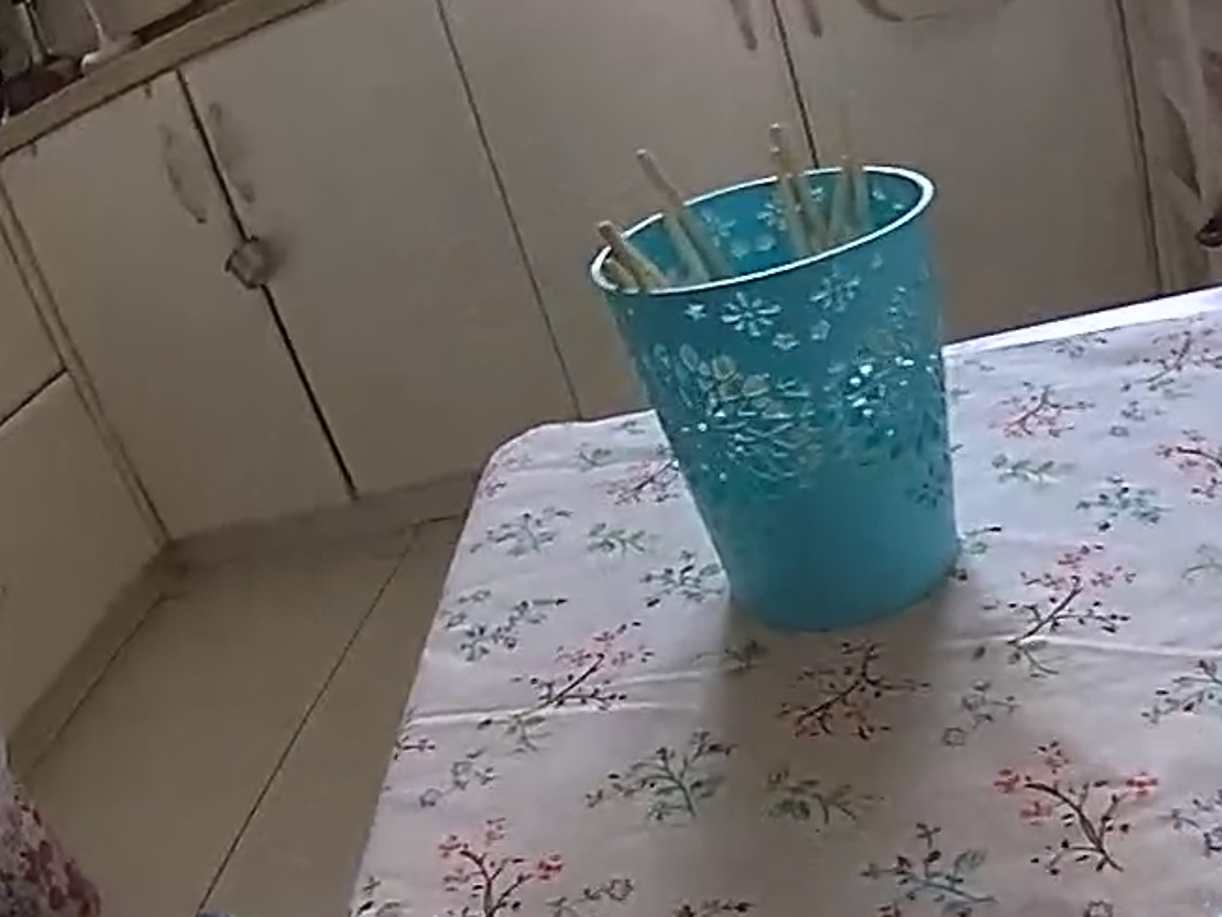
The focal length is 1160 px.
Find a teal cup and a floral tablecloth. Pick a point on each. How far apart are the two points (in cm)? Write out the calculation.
Teal cup: pixel (806, 402), depth ≈ 40.0 cm
Floral tablecloth: pixel (1116, 777), depth ≈ 35.5 cm
Offset across the image ≈ 16.0 cm
Depth offset = 40.0 − 35.5 = 4.5 cm
Total distance = √(offset across the image² + depth offset²) = √(16.0² + 4.5²) = 16.6 cm
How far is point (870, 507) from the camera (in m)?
0.43
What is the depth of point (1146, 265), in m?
1.24
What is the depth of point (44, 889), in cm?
100.4
